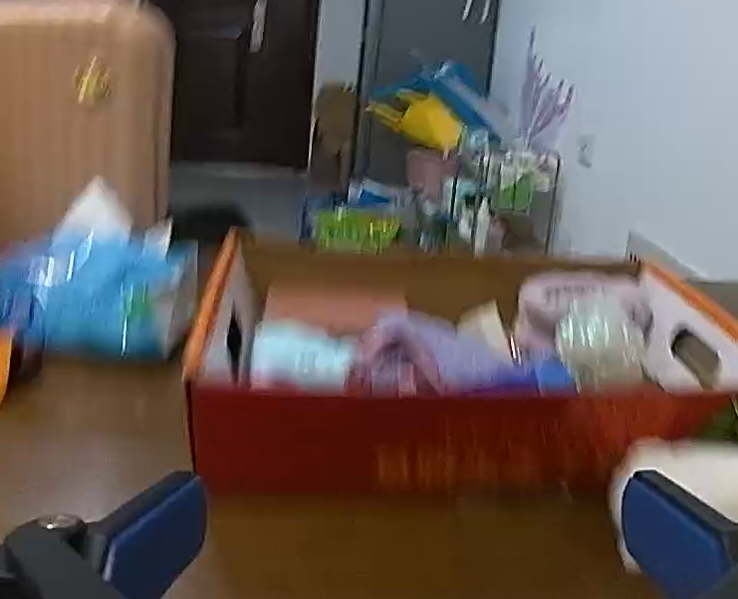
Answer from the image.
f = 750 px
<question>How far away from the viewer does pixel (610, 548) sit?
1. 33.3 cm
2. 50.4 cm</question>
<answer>1</answer>
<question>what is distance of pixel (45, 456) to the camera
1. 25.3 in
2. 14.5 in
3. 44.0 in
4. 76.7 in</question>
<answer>2</answer>
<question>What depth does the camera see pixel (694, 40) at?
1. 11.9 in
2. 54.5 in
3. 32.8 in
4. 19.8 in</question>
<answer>2</answer>
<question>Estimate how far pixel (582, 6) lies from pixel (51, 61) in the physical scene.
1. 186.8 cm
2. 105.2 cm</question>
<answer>1</answer>
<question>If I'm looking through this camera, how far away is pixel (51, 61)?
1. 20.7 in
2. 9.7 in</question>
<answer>1</answer>
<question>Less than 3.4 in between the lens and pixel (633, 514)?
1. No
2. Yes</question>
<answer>1</answer>
